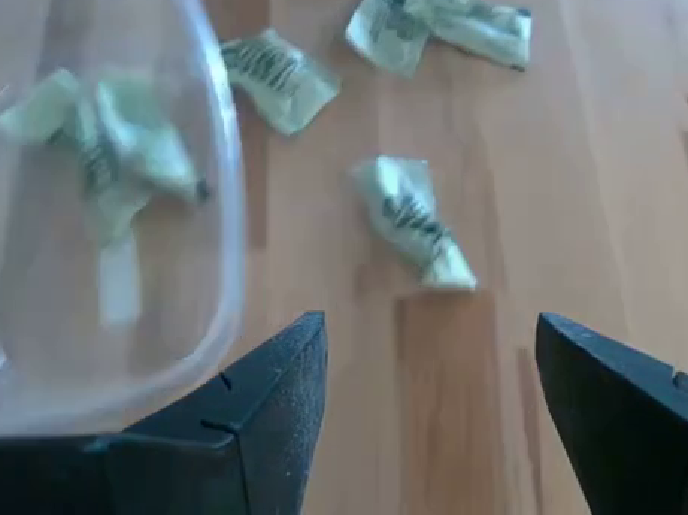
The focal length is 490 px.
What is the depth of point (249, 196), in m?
0.179
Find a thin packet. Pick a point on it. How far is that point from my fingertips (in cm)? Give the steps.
Where the fingertips would meet: at (439, 330), depth ~ 10.9 cm
Thin packet: at (290, 87), depth ~ 19.1 cm
Ahead = object depth - fingertip depth = 19.1 - 10.9 = 8.2 cm
Right of the fingertips ~ -5.1 cm
Down from the fingertips ~ -8.2 cm
Straight-line distance = sqrt(ahead**2 + right**2 + down**2) = sqrt(8.2**2 + (-5.1)**2 + (-8.2)**2) = 12.7 cm
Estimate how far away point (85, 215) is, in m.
0.169
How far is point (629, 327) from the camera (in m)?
0.182
